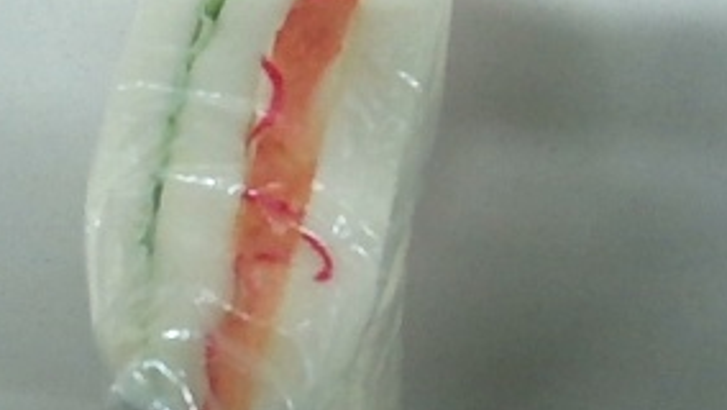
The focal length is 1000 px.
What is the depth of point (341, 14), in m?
0.151
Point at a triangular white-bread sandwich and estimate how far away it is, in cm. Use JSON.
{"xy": [267, 131], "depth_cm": 14.2}
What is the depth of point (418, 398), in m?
0.269
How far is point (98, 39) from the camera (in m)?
0.251
